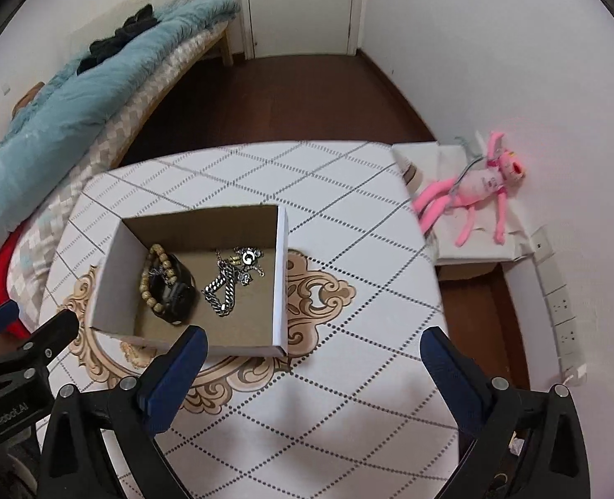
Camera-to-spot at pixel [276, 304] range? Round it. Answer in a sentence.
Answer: From the lens, the spot at pixel [276, 304] is about 0.17 metres away.
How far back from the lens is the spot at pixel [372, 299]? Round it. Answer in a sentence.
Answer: The distance from the camera to the spot at pixel [372, 299] is 0.25 metres.
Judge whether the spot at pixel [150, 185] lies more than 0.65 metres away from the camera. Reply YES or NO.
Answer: NO
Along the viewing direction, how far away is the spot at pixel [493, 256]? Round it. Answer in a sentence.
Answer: From the viewpoint of this photo, the spot at pixel [493, 256] is 0.54 metres away.
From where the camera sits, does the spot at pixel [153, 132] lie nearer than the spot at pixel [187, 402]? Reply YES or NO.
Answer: NO
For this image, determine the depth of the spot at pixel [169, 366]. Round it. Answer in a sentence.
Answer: By my estimate, the spot at pixel [169, 366] is 0.07 metres from the camera.
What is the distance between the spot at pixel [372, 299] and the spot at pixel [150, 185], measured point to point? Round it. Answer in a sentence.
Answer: The spot at pixel [372, 299] and the spot at pixel [150, 185] sit about 0.35 metres from each other.
